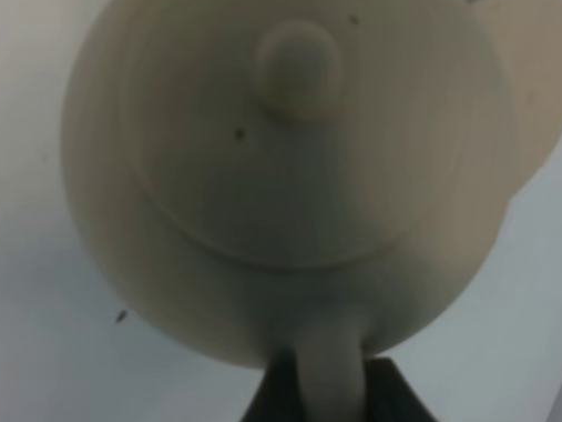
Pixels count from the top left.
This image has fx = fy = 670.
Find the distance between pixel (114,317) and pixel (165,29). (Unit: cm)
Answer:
10.4cm
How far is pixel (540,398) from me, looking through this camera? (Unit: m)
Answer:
0.472m
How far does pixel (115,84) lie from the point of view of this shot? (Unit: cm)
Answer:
20.1cm
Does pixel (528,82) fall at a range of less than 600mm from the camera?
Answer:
Yes
